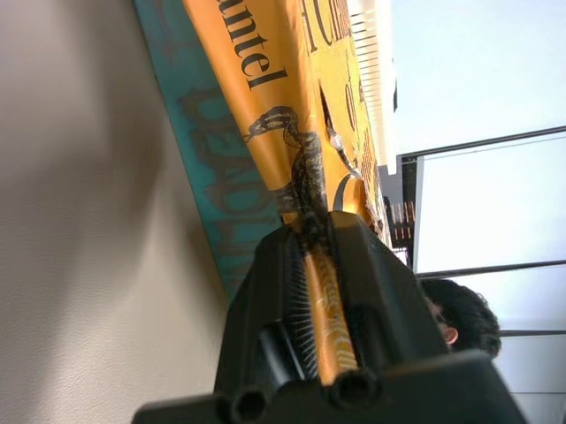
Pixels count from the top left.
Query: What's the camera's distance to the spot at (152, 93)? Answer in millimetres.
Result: 127
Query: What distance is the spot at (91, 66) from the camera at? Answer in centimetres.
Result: 10.2
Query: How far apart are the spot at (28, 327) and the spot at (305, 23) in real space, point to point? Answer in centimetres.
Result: 9.7
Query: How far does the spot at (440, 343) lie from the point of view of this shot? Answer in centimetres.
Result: 6.4
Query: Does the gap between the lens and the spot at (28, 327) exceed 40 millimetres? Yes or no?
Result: Yes
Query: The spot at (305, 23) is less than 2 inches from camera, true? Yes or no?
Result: No
